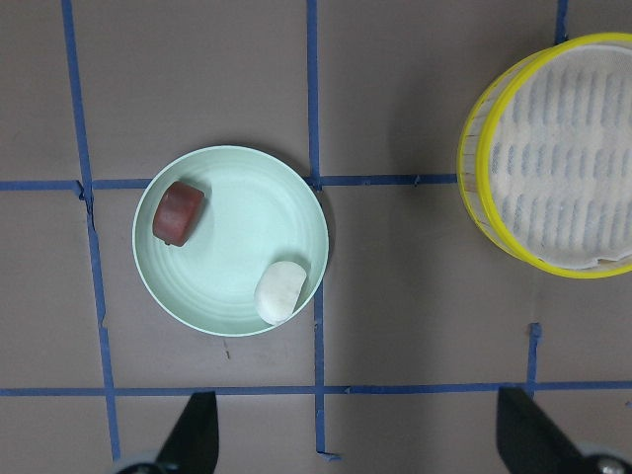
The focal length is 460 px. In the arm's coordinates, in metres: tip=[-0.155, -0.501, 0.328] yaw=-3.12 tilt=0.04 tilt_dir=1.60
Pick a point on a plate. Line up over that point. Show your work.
Plate: at (262, 217)
Where the gripper would land: (332, 243)
Error right in the image ≈ -0.074 m
Error up in the image ≈ 0.030 m
Image right, in the arm's axes = (cos(yaw), sin(yaw)) = (cos(-3.12), sin(-3.12)) = (-1.000, -0.022)
Image up, in the arm's axes = (-sin(yaw), cos(yaw)) = (0.022, -1.000)
Move = error right × image right + error up × image up = -0.074 × (-1.000, -0.022) + 0.030 × (0.022, -1.000) = (0.075, -0.028) m
New position = tip + move = (-0.155, -0.501) + (0.075, -0.028) = (-0.080, -0.529) m
Distance to move = √(0.075² + (-0.028)²) = 0.080 m
Lined up already (within 0.02 m)? 0.080 ≥ 0.02, so no
